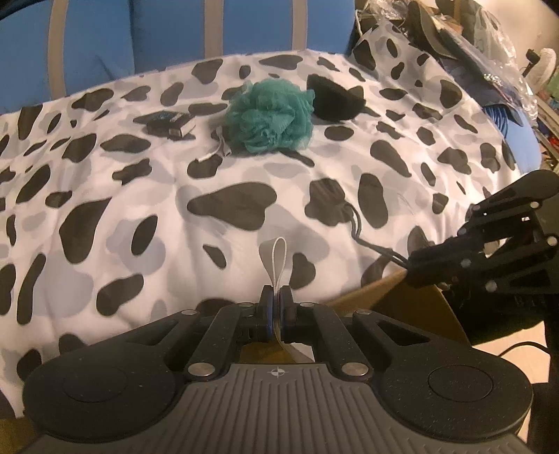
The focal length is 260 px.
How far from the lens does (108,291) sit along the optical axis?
0.22 meters

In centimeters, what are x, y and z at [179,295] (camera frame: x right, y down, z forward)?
(-9.6, 6.2, 23.9)

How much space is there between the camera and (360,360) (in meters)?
0.06

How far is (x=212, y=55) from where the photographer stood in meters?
0.50

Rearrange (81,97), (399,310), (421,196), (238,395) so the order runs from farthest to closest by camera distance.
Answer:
1. (81,97)
2. (421,196)
3. (399,310)
4. (238,395)

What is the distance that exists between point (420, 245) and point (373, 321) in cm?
30.8

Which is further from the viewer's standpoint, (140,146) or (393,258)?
(140,146)

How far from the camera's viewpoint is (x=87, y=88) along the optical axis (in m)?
0.41

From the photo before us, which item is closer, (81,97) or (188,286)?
(188,286)

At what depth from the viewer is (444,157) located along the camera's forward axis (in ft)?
1.41

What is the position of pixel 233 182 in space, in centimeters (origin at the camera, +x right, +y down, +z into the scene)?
(-5.6, -6.4, 32.6)

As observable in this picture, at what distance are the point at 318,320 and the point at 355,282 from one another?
0.23 m

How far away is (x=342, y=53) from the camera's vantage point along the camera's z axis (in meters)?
0.60

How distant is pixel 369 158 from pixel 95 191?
1.317 ft

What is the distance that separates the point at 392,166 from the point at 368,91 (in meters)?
0.31

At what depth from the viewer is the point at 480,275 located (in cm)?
11.5

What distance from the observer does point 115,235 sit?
25.1 cm
